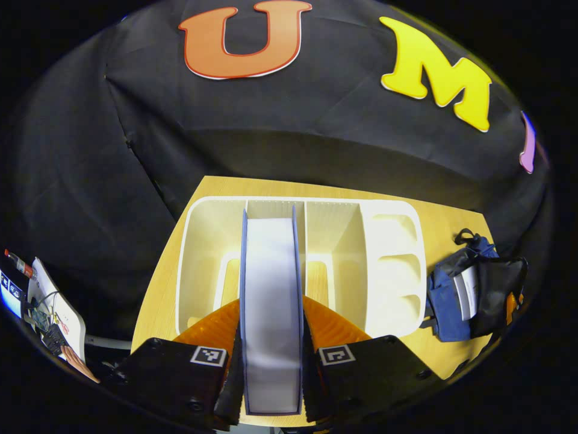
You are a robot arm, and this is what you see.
From the camera's viewpoint, is the book at (271, 271) closer in than the surface at (385, 287)?

Yes

Quick check: how far is the cream bookshelf at (205, 241) from the surface at (356, 346)?

The Euclidean distance from the cream bookshelf at (205, 241) to the surface at (356, 346) measures 27.6 cm.

How much distance separates the camera from the cream bookshelf at (205, 241)?

The camera is separated from the cream bookshelf at (205, 241) by 28.3 cm.

I want to know how far the surface at (356, 346) is from the camera.

The camera sees the surface at (356, 346) at a depth of 6.4 cm.

Between the surface at (244, 322) and the surface at (189, 346), what's closest to the camera?

Between the surface at (244, 322) and the surface at (189, 346), the one more in the foreground is the surface at (189, 346).

how far away is the surface at (353, 254) from the camera in this shot

Looking through the camera, the surface at (353, 254) is about 28.9 cm away.

Next: the surface at (325, 164) or the surface at (322, 209), which is closer to the camera?

Of the two, the surface at (325, 164) and the surface at (322, 209), the one nearest the camera is the surface at (322, 209).

